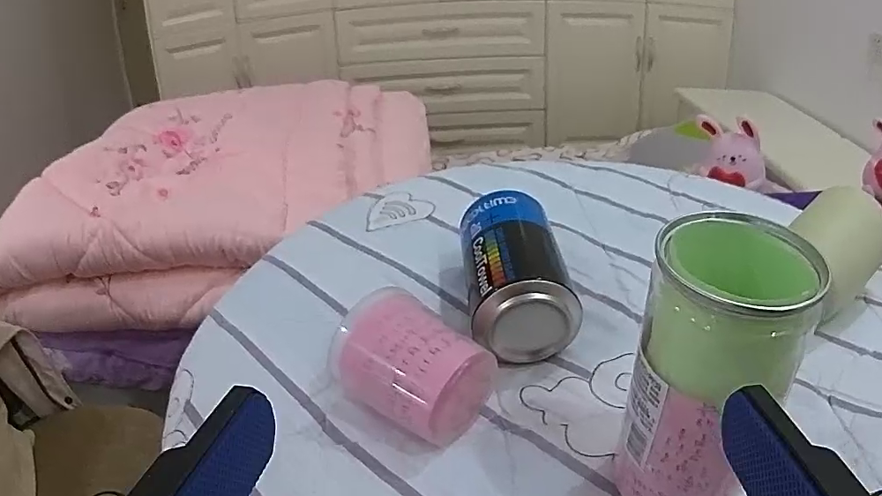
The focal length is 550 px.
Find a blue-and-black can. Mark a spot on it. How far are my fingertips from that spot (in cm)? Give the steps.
Where the fingertips would meet: at (493, 376), depth ≈ 13.1 cm
Blue-and-black can: at (523, 304), depth ≈ 29.5 cm
Forward = object depth - fingertip depth = 29.5 - 13.1 = 16.4 cm
Right of the fingertips ≈ 1.6 cm
Down from the fingertips ≈ 0.3 cm
Distance = sqrt(forward^2 + right^2 + down^2) = sqrt(16.4^2 + 1.6^2 + 0.3^2) = 16.5 cm
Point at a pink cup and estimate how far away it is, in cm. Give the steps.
Pixel: (396, 356)
Edge pixels: (342, 324), (482, 405)
Span in pixels = sqrt((482 - 342)^2 + (405 - 324)^2) = 162 px
Real span ≈ 8.2 cm
Depth = focal length * real span / span in pixels = 550 * 8.2 / 162 = 27.8 cm
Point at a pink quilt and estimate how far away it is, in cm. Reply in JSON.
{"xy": [136, 229], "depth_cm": 76.5}
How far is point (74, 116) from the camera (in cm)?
237.1
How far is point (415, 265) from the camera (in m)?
0.409
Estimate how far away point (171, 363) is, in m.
0.868
